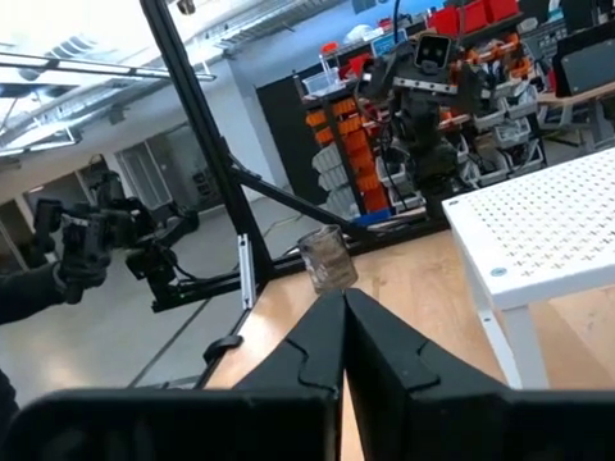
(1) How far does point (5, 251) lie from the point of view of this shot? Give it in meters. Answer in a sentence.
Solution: The camera depth at point (5, 251) is 4.5 m.
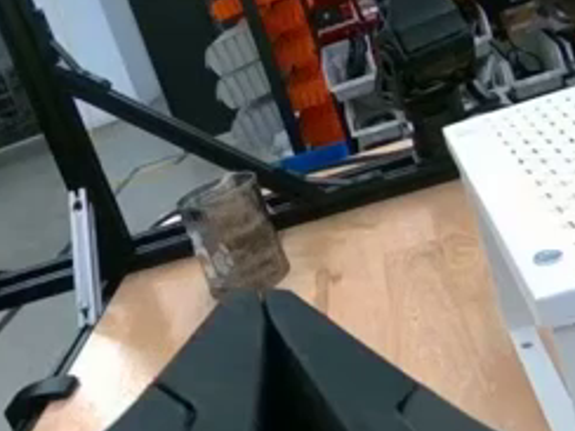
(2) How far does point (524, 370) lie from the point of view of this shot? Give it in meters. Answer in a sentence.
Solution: The camera depth at point (524, 370) is 0.5 m.
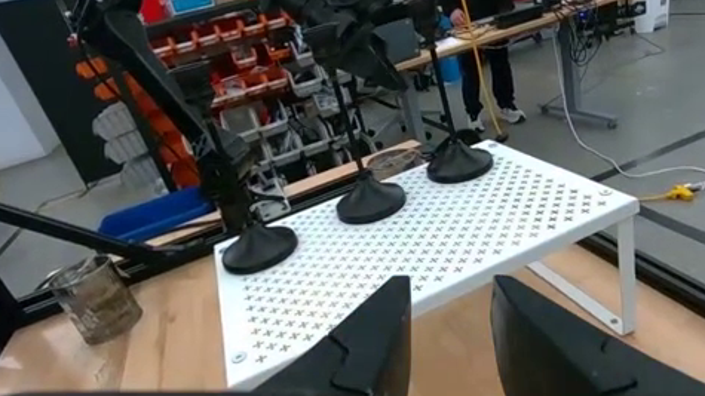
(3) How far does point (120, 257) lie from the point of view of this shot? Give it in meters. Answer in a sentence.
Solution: The camera depth at point (120, 257) is 0.8 m.
